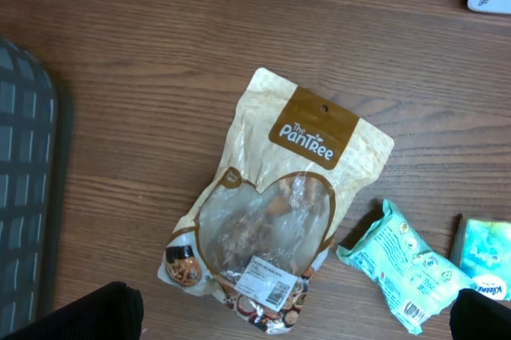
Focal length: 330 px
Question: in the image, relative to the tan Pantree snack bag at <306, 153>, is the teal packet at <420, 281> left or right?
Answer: right

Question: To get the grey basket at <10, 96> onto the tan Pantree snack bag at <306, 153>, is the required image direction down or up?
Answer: down

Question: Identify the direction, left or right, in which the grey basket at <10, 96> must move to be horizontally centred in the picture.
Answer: right

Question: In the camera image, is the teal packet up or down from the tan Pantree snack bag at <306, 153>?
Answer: down

